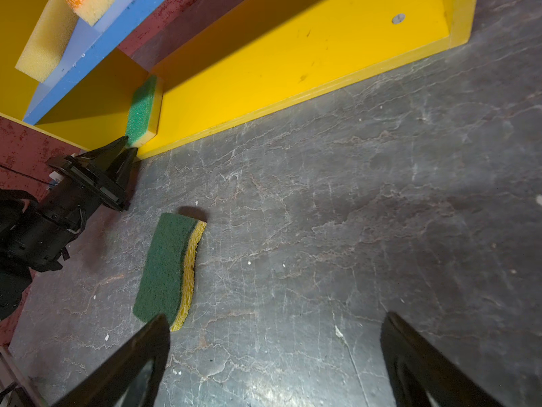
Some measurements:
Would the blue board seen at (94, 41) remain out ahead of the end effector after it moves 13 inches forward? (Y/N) N
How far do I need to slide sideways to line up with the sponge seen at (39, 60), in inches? 10.8 inches to the left
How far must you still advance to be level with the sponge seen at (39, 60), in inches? 9.5 inches
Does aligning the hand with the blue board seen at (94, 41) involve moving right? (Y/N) N
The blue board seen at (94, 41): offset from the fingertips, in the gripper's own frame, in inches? 6.0 inches to the left, then 4.5 inches up, then 6.5 inches forward
